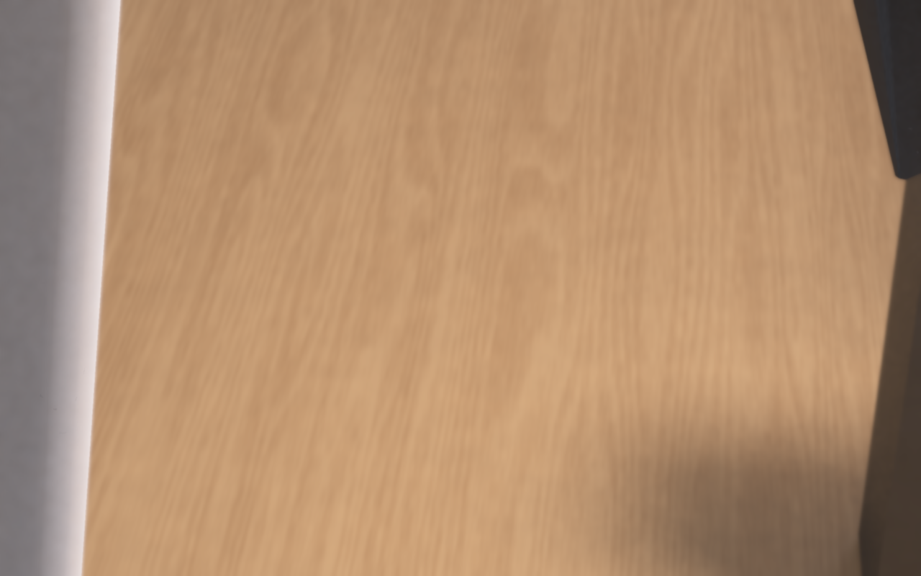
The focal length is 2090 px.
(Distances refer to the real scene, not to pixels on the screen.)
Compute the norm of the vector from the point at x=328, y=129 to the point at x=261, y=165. about 0.4 ft
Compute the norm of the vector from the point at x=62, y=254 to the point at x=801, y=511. about 5.9 ft
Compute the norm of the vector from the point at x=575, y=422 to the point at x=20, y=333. about 6.1 ft
